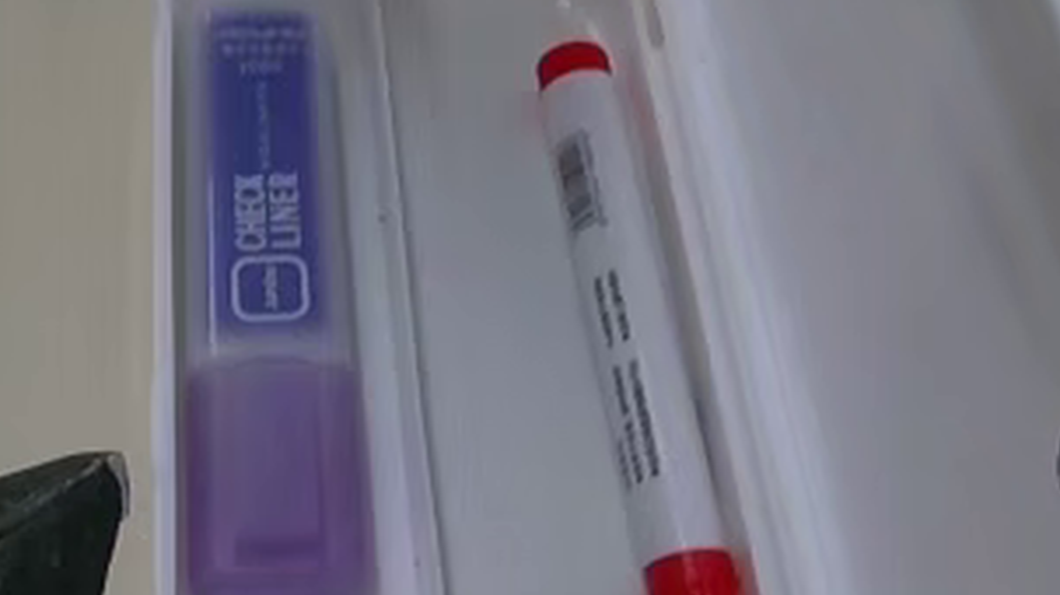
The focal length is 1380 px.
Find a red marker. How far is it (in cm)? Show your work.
Location: (690, 579)
Edges: (608, 422), (690, 402)
Size in pixels = √((690 - 608)² + (422 - 402)²) = 84 px
True size ≈ 1.4 cm
Distance from the camera = focal length · true size / size in pixels = 1380 · 1.4 / 84 = 23.0 cm
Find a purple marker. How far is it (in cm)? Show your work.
Location: (271, 397)
Edges: (190, 314), (347, 306)
Size in pixels = √((347 - 190)² + (314 - 306)²) = 157 px
True size ≈ 2.4 cm
Distance from the camera = focal length · true size / size in pixels = 1380 · 2.4 / 157 = 21.1 cm
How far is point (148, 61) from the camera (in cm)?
26.1
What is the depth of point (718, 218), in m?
0.24
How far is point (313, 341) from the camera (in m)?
0.21
